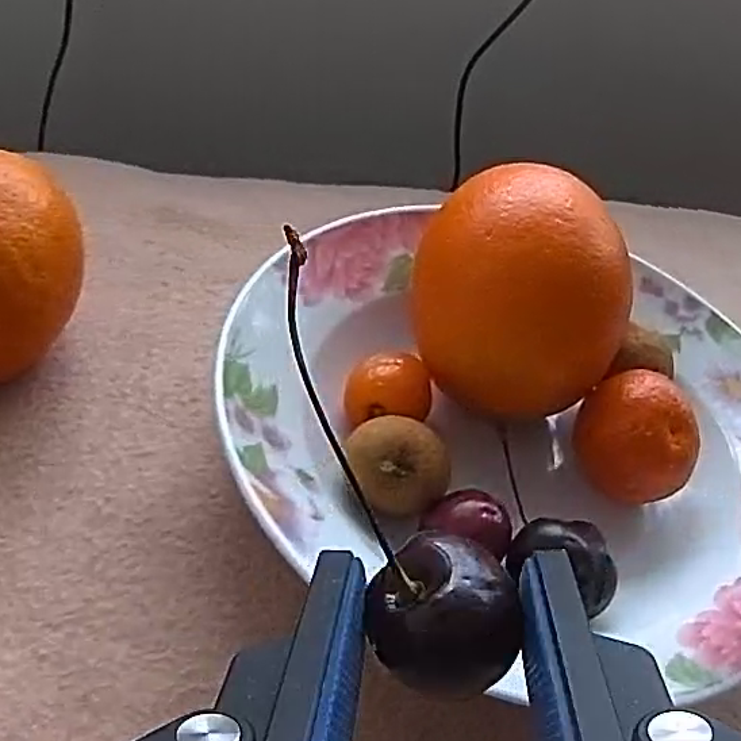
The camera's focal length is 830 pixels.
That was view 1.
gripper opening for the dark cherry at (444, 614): 2.3 cm.
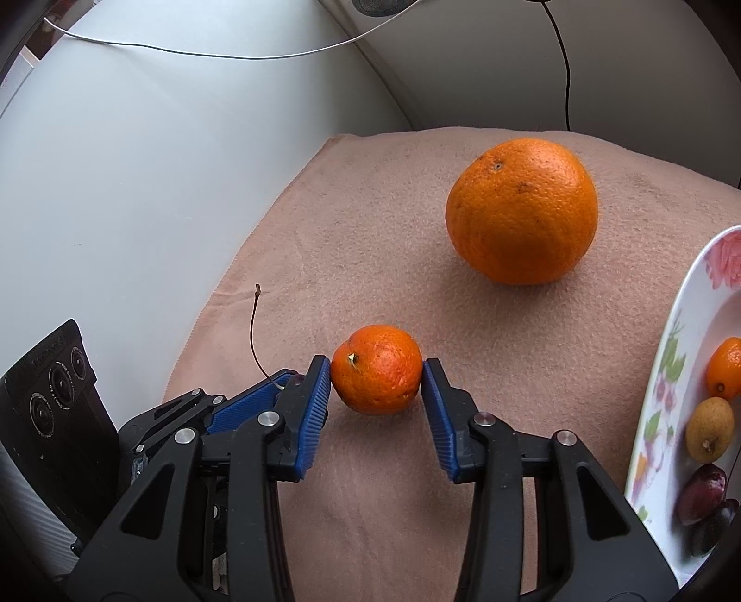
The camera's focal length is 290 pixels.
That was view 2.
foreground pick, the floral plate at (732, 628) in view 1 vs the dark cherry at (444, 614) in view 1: The dark cherry.
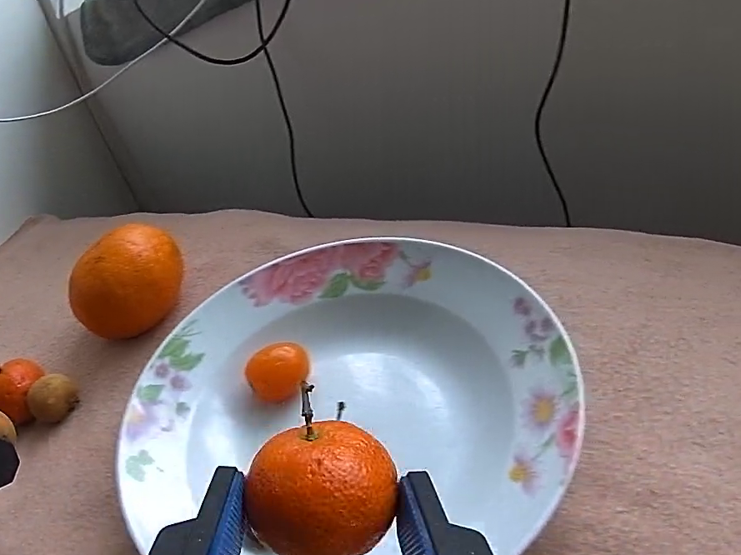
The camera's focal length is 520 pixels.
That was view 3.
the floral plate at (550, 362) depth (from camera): 17.2 cm.
